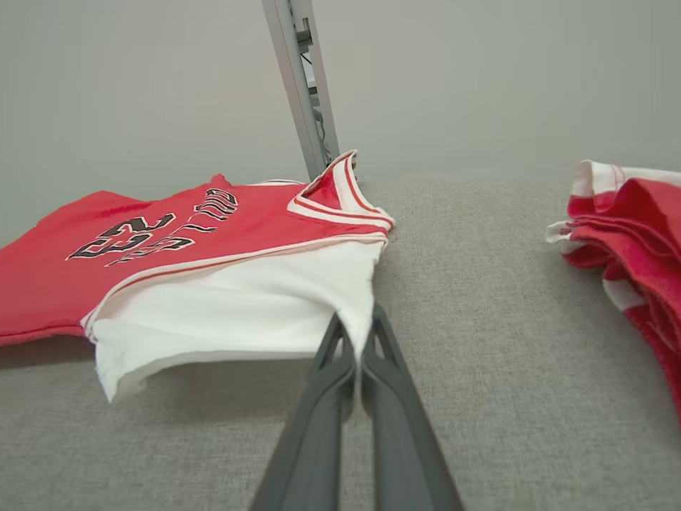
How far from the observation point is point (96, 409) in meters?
0.175

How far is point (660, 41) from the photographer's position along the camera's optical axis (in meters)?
0.483

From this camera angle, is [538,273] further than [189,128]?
No

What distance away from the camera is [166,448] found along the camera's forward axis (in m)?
0.152

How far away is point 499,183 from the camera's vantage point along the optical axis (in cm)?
31.5

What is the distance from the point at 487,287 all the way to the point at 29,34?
0.780 m

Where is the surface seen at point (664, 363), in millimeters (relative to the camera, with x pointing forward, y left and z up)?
(139, -140, -46)

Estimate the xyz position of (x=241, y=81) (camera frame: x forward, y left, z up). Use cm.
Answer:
(59.6, 16.1, 28.2)

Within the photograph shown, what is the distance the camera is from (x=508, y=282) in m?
0.199

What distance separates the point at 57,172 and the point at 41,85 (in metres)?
0.158

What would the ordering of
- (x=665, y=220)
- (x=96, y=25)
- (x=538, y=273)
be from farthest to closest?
(x=96, y=25), (x=538, y=273), (x=665, y=220)

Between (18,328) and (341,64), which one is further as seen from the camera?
(341,64)

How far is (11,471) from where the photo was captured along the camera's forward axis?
15.5 cm

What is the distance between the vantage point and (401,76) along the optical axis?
0.570 m

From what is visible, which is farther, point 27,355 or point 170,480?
point 27,355

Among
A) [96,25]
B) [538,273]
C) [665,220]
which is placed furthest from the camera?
[96,25]

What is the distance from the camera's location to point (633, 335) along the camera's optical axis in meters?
0.159

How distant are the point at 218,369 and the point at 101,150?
666 millimetres

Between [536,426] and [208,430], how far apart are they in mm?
142

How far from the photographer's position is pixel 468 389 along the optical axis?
0.150 m

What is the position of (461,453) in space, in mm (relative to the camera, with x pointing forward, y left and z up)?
(129, -47, -77)

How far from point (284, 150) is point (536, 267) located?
534 millimetres

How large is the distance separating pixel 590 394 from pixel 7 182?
98.9cm
